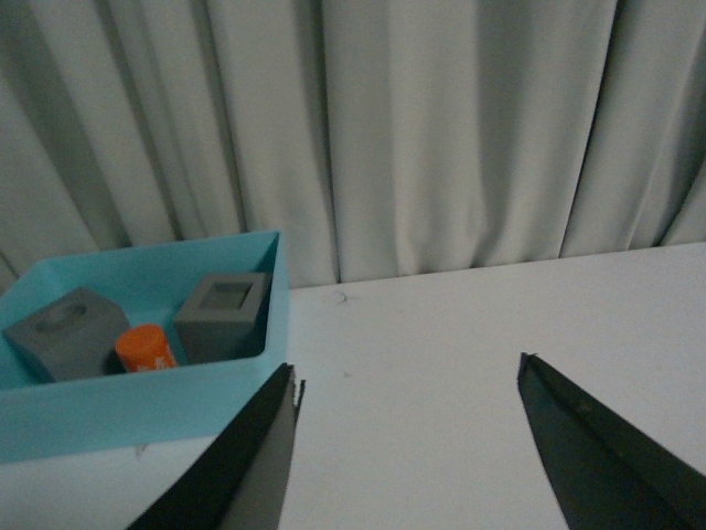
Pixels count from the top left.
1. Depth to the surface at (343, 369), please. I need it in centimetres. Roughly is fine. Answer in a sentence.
Seen from the camera, the surface at (343, 369) lies at a depth of 50 centimeters.
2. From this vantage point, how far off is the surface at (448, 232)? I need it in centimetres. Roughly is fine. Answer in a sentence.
Looking through the camera, the surface at (448, 232) is about 61 centimeters away.
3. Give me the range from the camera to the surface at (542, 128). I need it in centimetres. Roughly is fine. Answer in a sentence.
The camera is separated from the surface at (542, 128) by 51 centimeters.
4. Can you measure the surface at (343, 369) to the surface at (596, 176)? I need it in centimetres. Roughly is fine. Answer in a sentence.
Between the surface at (343, 369) and the surface at (596, 176), the distance is 40 centimeters.
